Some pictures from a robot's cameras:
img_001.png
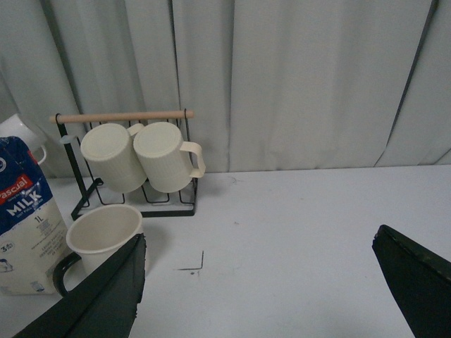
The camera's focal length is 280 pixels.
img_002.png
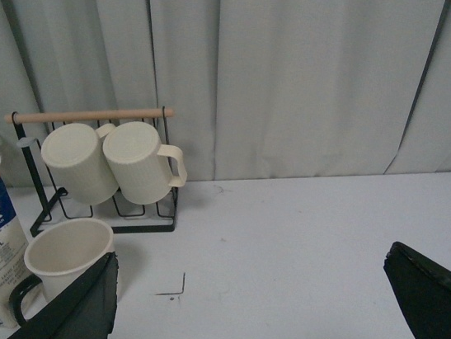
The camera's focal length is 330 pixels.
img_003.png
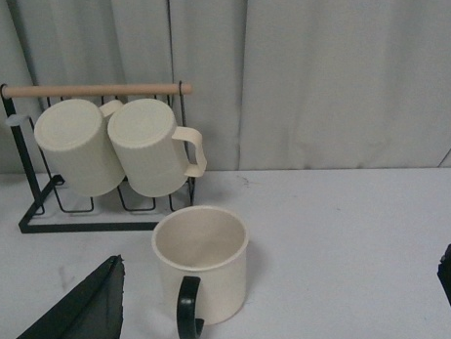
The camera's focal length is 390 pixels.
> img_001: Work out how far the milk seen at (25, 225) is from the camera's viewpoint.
31.3 cm
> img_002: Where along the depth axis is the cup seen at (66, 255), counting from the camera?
39.7 cm
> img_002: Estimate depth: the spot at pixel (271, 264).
45.0 cm
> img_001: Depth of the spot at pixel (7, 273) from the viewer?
33.8 cm
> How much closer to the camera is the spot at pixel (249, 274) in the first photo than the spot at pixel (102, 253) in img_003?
8.1 cm
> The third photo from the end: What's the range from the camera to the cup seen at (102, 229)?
40.8 cm
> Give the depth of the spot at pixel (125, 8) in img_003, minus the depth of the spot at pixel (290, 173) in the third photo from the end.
-16.2 cm
